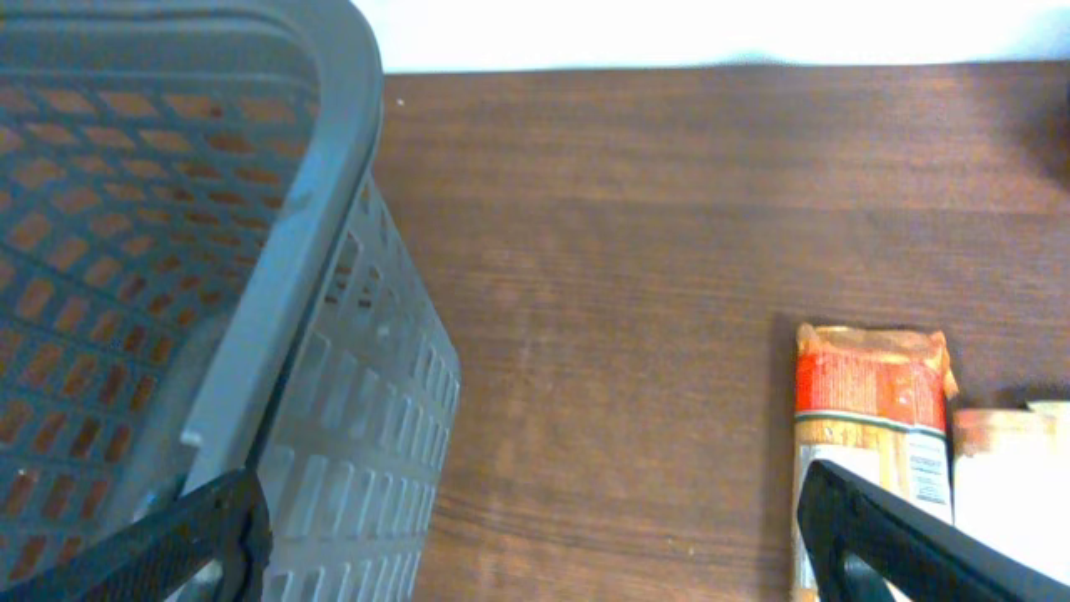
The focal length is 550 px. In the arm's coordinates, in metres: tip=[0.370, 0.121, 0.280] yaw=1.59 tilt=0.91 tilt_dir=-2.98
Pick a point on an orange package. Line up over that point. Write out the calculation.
Orange package: pixel (875, 382)
Where the gripper would land: (610, 540)
Offset right in the picture ≈ 0.170 m
Offset up in the picture ≈ 0.091 m
Picture right, in the arm's axes = (cos(yaw), sin(yaw)) = (cos(1.59), sin(1.59)) = (-0.019, 1.000)
Picture up, in the arm's axes = (-sin(yaw), cos(yaw)) = (-1.000, -0.019)
Move = offset right · picture right + offset up · picture up = 0.170 · (-0.019, 1.000) + 0.091 · (-1.000, -0.019) = (-0.094, 0.168) m
New position = tip + move = (0.370, 0.121) + (-0.094, 0.168) = (0.276, 0.289) m
Length of the move = √((-0.094)² + 0.168²) = 0.193 m
Lined up to begin with (within 0.02 m)? 0.193 ≥ 0.02, so no
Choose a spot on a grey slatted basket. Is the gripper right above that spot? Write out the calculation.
Grey slatted basket: pixel (280, 367)
Where the gripper would land: (610, 540)
Offset right in the picture ≈ -0.063 m
Offset up in the picture ≈ 0.030 m
Picture right, in the arm's axes = (cos(yaw), sin(yaw)) = (cos(1.59), sin(1.59)) = (-0.019, 1.000)
Picture up, in the arm's axes = (-sin(yaw), cos(yaw)) = (-1.000, -0.019)
Move = offset right · picture right + offset up · picture up = -0.063 · (-0.019, 1.000) + 0.030 · (-1.000, -0.019) = (-0.029, -0.064) m
New position = tip + move = (0.370, 0.121) + (-0.029, -0.064) = (0.341, 0.057) m
Length of the move = √((-0.029)² + (-0.064)²) = 0.070 m
Lined up (within 0.02 m)? 0.070 ≥ 0.02, so no
